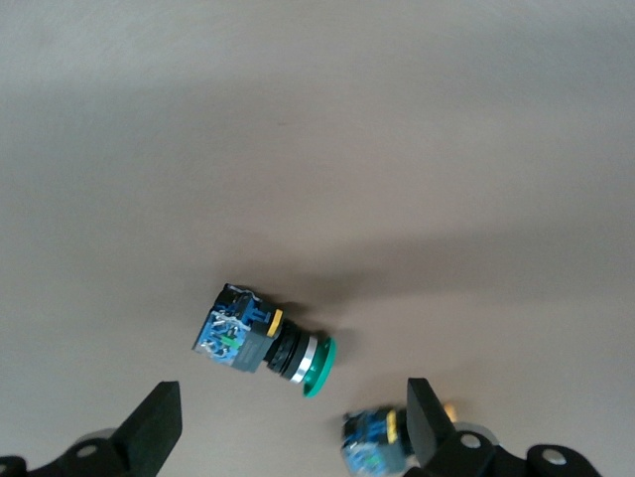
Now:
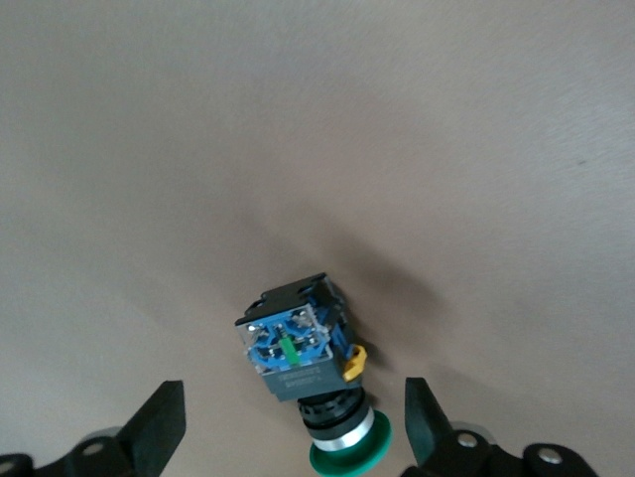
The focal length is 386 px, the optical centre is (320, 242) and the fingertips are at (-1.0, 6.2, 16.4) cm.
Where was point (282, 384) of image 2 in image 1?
[243, 362]
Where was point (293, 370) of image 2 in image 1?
[240, 351]
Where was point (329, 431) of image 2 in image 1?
[290, 368]
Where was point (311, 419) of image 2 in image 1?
[277, 369]
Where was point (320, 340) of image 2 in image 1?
[237, 324]
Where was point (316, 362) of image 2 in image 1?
[245, 337]
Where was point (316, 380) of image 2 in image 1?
[255, 347]
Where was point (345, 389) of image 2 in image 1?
[275, 340]
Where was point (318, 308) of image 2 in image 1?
[228, 308]
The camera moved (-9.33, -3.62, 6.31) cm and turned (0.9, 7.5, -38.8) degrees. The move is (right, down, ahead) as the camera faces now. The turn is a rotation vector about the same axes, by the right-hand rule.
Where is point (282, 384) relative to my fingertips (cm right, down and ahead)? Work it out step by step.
Same point in image 1: (243, 362)
Lens distortion: small
Without the rotation = (243, 362) rotated by (-0.9, -7.5, 38.8) degrees = (128, 278)
Disparity in x = 128 - 282 = -154 px
Pixels from centre = 128 - 320 = -192 px
Depth = (focal length · move right - pixels from centre · move ahead) / disparity = (386 · (-9.33) - (-192) · 6.31) / (-154) = (-3601.38 - (-1211.52)) / (-154) = -2389.86 / (-154) = 15.5 cm
Right of the camera = (x - centre x) · depth / focal length = (282 - 320) · 15.5 / 386 = -1.5 cm
Down from the camera = (y - centre y) · depth / focal length = (384 - 242) · 15.5 / 386 = 5.7 cm
From the fingertips = (right, down, depth) - fingertips = (-1.5, 5.7, 15.5) - (-1.0, 6.2, 16.4) = (-0.5, -0.5, -0.9) cm
Between the fingers? yes
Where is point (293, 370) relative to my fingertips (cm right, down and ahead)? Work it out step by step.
Same point in image 1: (240, 351)
Lens distortion: small
Without the rotation = (240, 351) rotated by (-0.9, -7.5, 38.8) degrees = (133, 267)
Disparity in x = 133 - 293 = -160 px
Pixels from centre = 133 - 320 = -187 px
Depth = (focal length · move right - pixels from centre · move ahead) / disparity = (386 · (-9.33) - (-187) · 6.31) / (-160) = (-3601.38 - (-1179.97)) / (-160) = -2421.41 / (-160) = 15.1 cm
Right of the camera = (x - centre x) · depth / focal length = (293 - 320) · 15.1 / 386 = -1.1 cm
Down from the camera = (y - centre y) · depth / focal length = (370 - 242) · 15.1 / 386 = 5.0 cm
From the fingertips = (right, down, depth) - fingertips = (-1.1, 5.0, 15.1) - (-1.0, 6.2, 16.4) = (-0.1, -1.2, -1.3) cm
Between the fingers? maybe
